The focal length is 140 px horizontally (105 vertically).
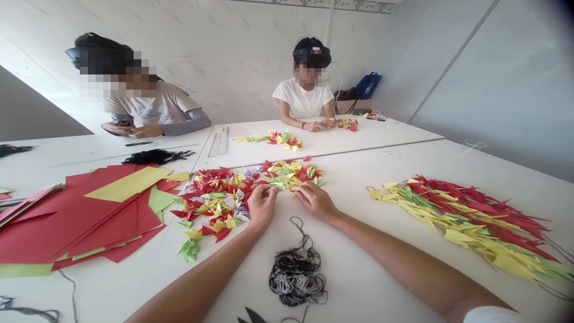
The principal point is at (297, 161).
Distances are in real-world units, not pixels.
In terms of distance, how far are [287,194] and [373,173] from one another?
1.143 feet

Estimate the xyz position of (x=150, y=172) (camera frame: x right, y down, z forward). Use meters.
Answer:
(-0.515, 0.051, 0.499)

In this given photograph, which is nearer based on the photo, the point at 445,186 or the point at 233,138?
the point at 445,186

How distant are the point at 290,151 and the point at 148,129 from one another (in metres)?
0.71

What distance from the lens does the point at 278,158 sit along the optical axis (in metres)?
0.58

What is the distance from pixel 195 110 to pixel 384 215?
113.0cm

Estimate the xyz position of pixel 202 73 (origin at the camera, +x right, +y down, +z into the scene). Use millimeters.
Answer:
(-1003, -1252, 1510)

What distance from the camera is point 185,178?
0.49 m

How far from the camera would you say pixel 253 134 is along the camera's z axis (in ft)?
2.49

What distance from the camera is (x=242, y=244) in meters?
0.27

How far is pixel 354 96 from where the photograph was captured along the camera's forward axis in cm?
187.5

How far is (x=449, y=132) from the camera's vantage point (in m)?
1.05

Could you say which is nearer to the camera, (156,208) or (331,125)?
(156,208)

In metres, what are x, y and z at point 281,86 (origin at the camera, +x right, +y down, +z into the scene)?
(-0.096, -0.643, 0.908)

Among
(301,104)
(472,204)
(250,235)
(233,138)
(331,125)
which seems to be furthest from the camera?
(301,104)

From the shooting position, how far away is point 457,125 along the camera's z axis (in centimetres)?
98.7

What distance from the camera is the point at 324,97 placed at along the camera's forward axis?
40.14 inches

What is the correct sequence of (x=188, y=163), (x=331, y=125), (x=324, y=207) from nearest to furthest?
1. (x=324, y=207)
2. (x=188, y=163)
3. (x=331, y=125)

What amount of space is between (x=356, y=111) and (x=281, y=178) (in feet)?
3.43

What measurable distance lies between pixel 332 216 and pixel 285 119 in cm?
83.5

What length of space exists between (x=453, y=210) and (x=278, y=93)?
1.07 m

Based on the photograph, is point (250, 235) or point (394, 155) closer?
point (250, 235)

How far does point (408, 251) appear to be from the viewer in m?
0.26
